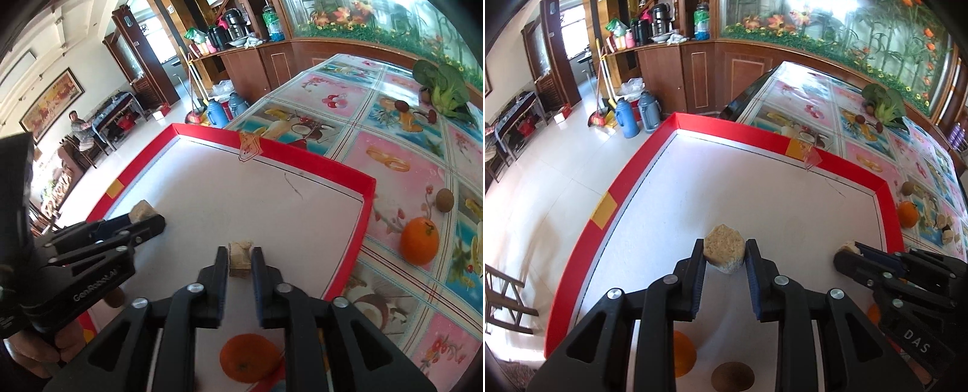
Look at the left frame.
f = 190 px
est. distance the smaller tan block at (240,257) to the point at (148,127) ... 126.8 in
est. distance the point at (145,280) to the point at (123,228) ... 2.1 in
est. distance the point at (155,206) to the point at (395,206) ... 9.4 in
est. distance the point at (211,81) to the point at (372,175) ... 77.5 in
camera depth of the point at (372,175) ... 5.6 in
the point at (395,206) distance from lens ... 4.7 in
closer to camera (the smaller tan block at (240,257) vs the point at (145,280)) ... the smaller tan block at (240,257)
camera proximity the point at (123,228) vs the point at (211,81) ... the point at (123,228)
